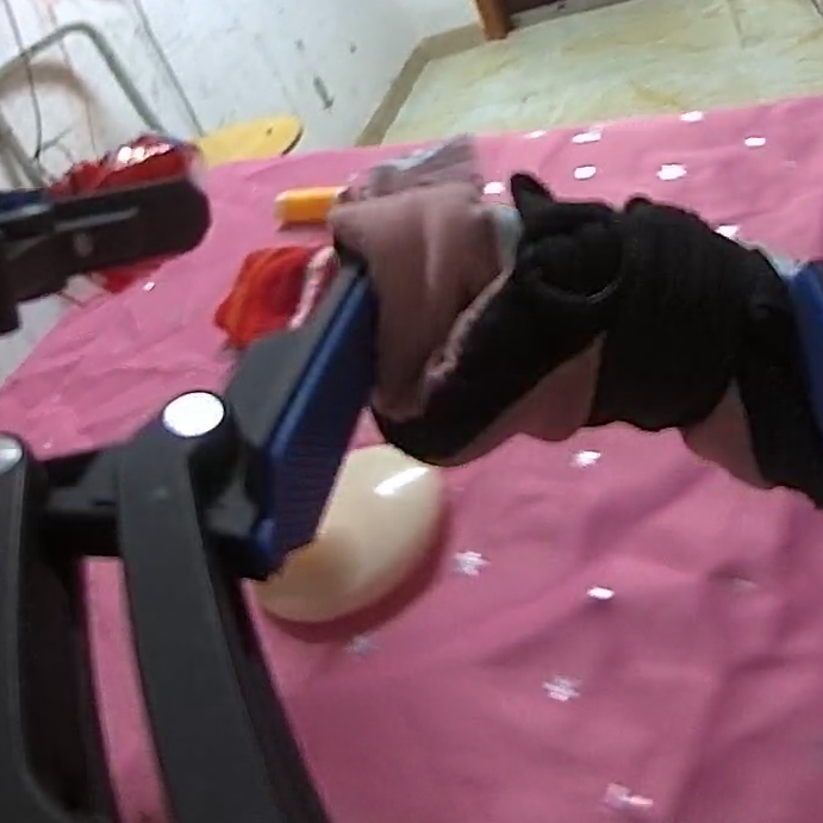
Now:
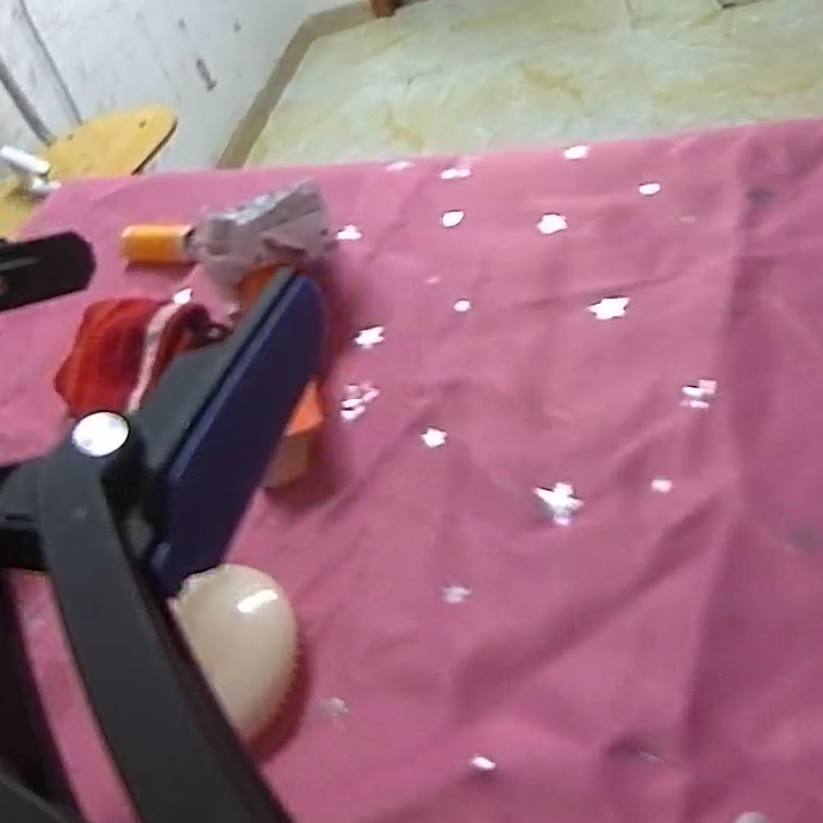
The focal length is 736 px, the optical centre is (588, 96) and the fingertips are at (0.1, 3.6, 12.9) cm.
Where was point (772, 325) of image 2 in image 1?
out of view
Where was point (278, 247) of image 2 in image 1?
[434, 190]
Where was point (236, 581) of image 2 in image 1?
[376, 468]
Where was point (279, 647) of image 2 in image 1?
[419, 515]
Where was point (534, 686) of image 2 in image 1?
[650, 529]
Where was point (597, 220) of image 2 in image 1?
[711, 168]
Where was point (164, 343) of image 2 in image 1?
[324, 277]
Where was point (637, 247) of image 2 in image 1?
[746, 186]
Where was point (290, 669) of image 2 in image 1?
[430, 531]
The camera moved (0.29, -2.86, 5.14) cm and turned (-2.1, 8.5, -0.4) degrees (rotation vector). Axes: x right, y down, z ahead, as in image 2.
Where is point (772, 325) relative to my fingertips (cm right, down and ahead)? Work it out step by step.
Same point in image 1: out of view, so can't triangulate
Depth ~ 22.6 cm
Right of the camera ~ 6.0 cm
Down from the camera ~ 7.5 cm
From the fingertips = (right, down, depth) - fingertips = (6.0, 7.5, 22.6) - (0.1, 3.6, 12.9) = (5.9, 3.9, 9.7) cm
Between the fingers? no
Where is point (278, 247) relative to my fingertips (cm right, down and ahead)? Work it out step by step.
Same point in image 1: (434, 190)
Lens distortion: too large to triangulate
Depth ~ 26.5 cm
Right of the camera ~ -12.1 cm
Down from the camera ~ 5.9 cm
From the fingertips = (right, down, depth) - fingertips = (-12.1, 5.9, 26.5) - (0.1, 3.6, 12.9) = (-12.2, 2.3, 13.6) cm
Between the fingers? no
